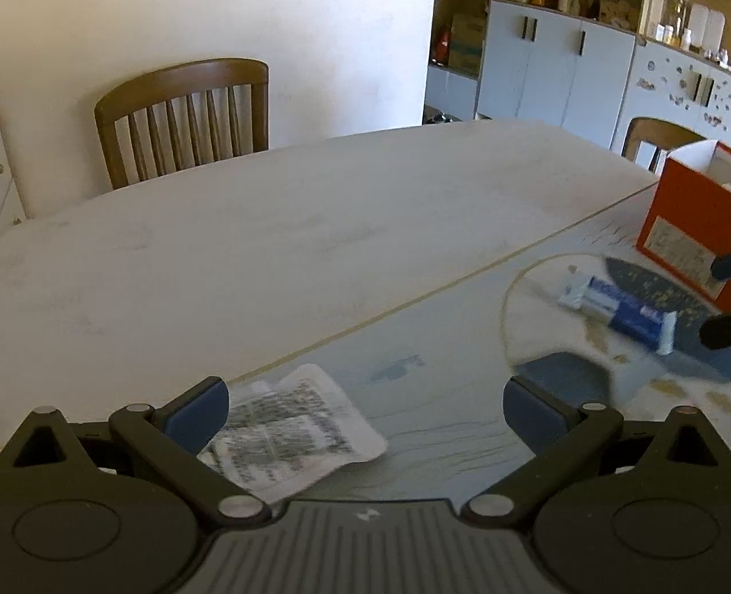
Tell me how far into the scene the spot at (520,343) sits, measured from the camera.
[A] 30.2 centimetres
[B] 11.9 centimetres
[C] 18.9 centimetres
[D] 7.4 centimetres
A
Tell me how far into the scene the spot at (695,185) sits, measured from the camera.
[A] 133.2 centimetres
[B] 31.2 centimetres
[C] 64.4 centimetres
B
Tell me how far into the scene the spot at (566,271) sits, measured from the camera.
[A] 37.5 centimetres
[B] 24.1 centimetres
A
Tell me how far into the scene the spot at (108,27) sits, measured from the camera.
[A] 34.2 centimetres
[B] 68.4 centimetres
B
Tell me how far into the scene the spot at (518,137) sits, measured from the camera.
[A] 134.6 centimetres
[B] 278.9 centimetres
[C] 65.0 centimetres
C
